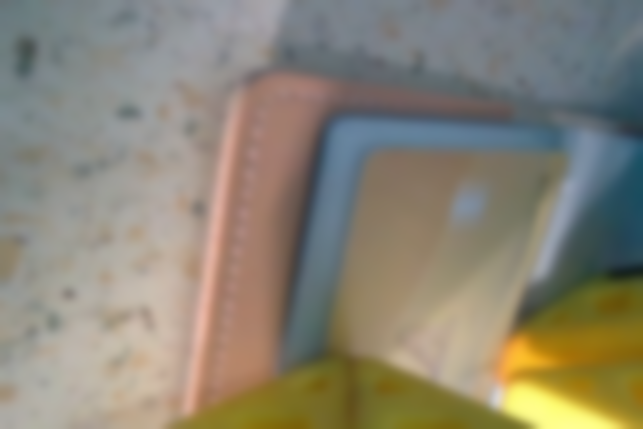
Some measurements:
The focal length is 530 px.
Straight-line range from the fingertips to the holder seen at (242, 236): 0.036 metres.
